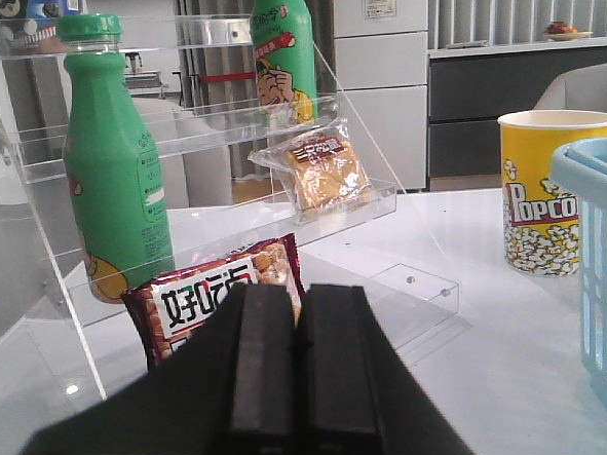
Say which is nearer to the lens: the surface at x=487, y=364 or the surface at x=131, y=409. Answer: the surface at x=131, y=409
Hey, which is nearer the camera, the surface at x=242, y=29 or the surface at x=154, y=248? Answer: the surface at x=154, y=248
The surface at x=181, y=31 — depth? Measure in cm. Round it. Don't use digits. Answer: fifty-two centimetres
